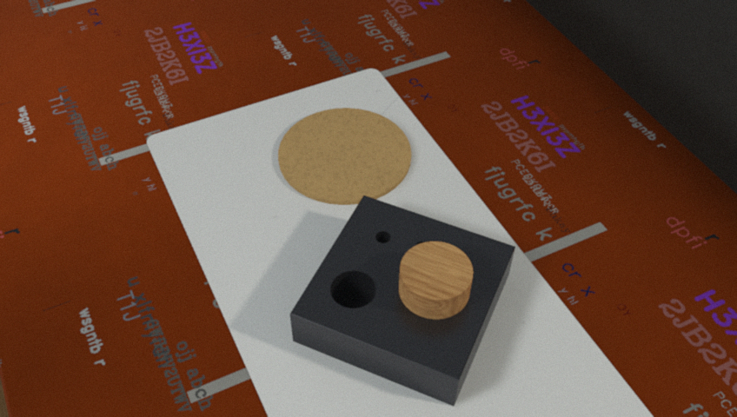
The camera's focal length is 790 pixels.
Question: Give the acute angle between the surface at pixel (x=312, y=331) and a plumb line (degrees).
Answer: 0

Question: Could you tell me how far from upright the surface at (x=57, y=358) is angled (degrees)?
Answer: 90

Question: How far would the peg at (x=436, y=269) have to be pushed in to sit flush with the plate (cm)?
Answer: 2.0

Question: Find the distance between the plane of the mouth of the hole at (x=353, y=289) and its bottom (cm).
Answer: 2.6

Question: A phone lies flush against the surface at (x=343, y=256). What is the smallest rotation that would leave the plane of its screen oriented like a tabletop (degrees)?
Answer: 0

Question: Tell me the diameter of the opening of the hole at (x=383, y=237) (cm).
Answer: 1.0

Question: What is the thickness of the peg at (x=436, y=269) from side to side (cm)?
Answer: 4.4

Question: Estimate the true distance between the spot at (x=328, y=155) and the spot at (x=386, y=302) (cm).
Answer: 16.3

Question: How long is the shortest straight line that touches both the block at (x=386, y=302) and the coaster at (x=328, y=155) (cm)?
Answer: 2.0

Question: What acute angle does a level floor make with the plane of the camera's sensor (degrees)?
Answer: 42

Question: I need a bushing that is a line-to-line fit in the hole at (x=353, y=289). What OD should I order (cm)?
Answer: 2.9

